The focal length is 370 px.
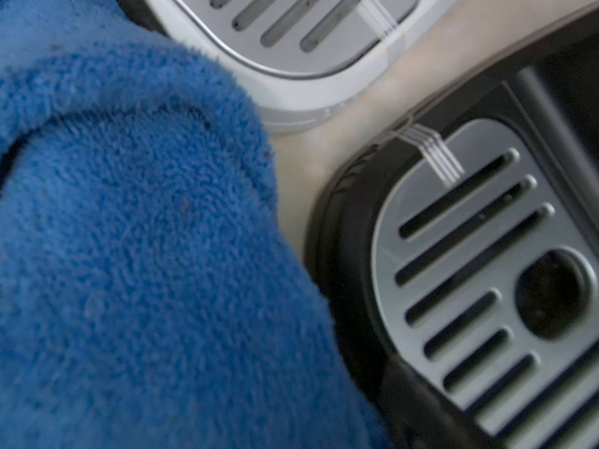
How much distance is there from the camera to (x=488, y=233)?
131mm

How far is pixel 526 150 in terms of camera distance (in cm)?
13.8

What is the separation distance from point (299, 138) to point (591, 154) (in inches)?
3.82

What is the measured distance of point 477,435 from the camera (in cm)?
8.0

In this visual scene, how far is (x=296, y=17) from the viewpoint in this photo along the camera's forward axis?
11.7cm

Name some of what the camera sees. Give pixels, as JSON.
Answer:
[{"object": "cloth", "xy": [129, 230]}]

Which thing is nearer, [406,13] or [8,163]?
[8,163]

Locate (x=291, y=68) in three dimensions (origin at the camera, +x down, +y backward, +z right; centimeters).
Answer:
(-4.6, -11.5, -0.3)

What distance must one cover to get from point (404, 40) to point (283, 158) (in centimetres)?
5.3

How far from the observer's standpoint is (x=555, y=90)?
149 mm

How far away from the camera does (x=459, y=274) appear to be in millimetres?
128

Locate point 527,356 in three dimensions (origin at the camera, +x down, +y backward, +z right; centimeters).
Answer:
(3.4, -13.5, 6.2)

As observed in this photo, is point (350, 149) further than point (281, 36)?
Yes

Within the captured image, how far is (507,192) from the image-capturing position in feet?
0.449

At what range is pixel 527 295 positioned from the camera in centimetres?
14.5

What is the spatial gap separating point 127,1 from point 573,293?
164mm

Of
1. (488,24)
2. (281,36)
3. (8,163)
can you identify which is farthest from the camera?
(488,24)

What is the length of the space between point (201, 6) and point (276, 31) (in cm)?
2.5
